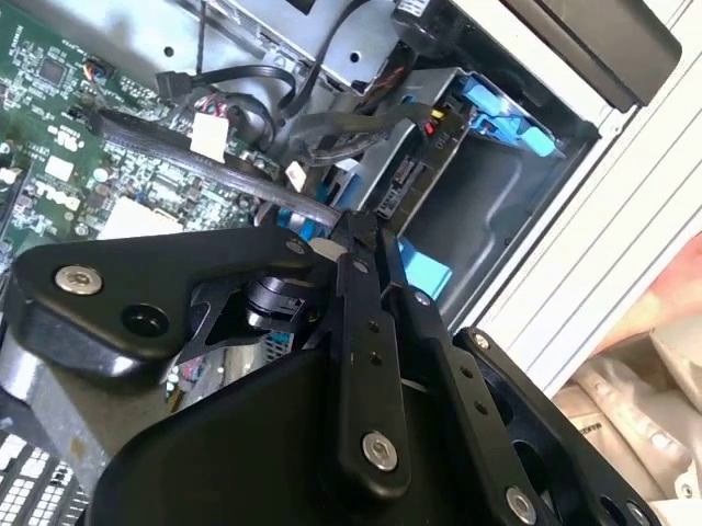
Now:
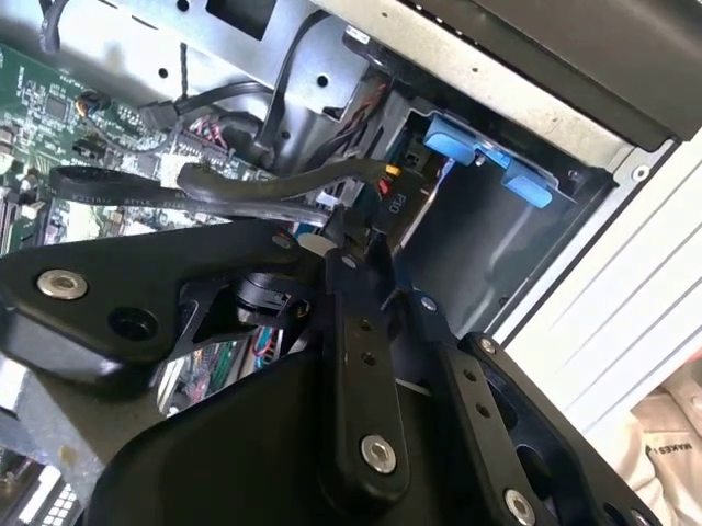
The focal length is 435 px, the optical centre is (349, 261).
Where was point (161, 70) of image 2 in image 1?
[167, 49]
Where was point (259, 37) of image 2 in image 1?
[306, 12]
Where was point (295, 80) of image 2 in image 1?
[332, 55]
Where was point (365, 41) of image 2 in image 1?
[419, 12]
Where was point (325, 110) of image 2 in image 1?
[353, 83]
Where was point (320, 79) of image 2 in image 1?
[353, 56]
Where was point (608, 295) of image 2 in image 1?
[541, 284]
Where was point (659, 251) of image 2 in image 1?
[579, 245]
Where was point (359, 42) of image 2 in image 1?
[411, 14]
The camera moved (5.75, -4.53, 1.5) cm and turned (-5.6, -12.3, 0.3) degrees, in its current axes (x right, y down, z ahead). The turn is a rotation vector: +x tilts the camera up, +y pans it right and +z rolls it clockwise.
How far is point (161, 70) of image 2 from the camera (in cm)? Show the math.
Same point in image 1: (167, 49)
Lens distortion: small
Without the rotation = (167, 49) rotated by (5.6, 12.3, -0.3) degrees = (262, 10)
Disparity in x = 262 − 161 = 101 px
Pixels from centre = 262 − 349 = -87 px
Depth = (focal length × move right − pixels from centre × move ahead) / disparity = (435 × 5.75 − (-87) × 1.5) / 101 = (2501.25 − (-130.5)) / 101 = 2631.75 / 101 = 26.1 cm
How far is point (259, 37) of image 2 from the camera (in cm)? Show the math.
Same point in image 1: (306, 12)
Lens distortion: small
Without the rotation = (306, 12) rotated by (5.6, 12.3, -0.3) degrees = (399, -49)
Disparity in x = 399 − 259 = 140 px
Pixels from centre = 399 − 349 = 50 px
Depth = (focal length × move right − pixels from centre × move ahead) / disparity = (435 × 5.75 − 50 × 1.5) / 140 = (2501.25 − 75) / 140 = 2426.25 / 140 = 17.3 cm
